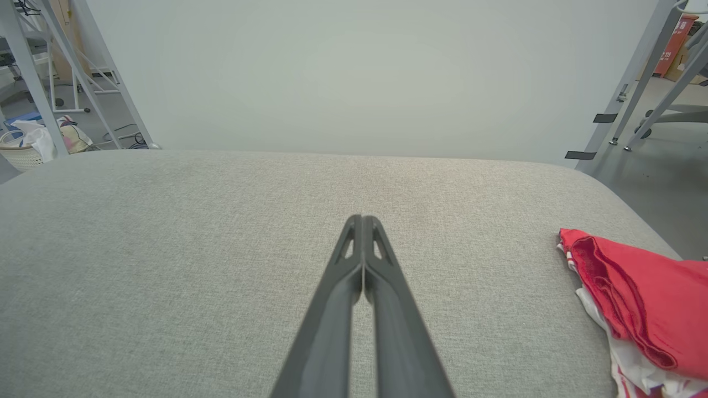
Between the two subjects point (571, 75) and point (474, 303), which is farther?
point (571, 75)

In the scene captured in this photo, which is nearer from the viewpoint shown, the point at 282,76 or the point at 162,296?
the point at 162,296

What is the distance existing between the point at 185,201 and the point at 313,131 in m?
0.40

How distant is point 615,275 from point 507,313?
0.10 metres

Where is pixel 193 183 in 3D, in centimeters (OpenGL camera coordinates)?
(-24.1, 2.1, -40.7)

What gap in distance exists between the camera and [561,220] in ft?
1.11

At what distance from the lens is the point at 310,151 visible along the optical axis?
2.431ft

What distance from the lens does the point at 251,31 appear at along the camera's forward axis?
22.69 inches

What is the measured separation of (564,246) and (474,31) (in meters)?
0.43

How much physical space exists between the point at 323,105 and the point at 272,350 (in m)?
0.56

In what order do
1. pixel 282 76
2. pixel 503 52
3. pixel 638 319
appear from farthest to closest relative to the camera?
pixel 282 76
pixel 503 52
pixel 638 319

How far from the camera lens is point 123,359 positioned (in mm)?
217

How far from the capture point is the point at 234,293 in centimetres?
25.8

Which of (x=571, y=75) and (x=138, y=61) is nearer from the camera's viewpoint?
(x=571, y=75)

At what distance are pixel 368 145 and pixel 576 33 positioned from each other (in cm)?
46.8

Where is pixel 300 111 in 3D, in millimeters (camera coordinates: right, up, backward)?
(-132, 213, -675)

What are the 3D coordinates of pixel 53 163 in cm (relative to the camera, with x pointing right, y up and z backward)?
(-60.0, 6.8, -51.4)

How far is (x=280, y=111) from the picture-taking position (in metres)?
0.68

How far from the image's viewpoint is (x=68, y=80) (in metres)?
2.15

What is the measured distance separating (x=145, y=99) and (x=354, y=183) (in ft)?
2.31

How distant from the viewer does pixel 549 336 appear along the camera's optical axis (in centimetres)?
22.3

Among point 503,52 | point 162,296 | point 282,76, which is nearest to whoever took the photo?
point 162,296

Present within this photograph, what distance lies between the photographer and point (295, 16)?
21.43 inches
